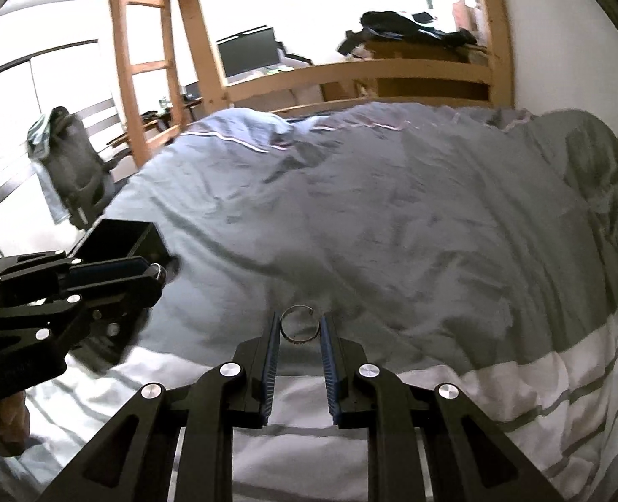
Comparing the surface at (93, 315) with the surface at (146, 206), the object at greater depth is the surface at (146, 206).
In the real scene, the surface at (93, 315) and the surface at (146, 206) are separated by 375 mm, point to point.
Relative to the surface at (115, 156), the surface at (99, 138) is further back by 579 mm.
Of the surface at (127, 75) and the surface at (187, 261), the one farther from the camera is the surface at (127, 75).
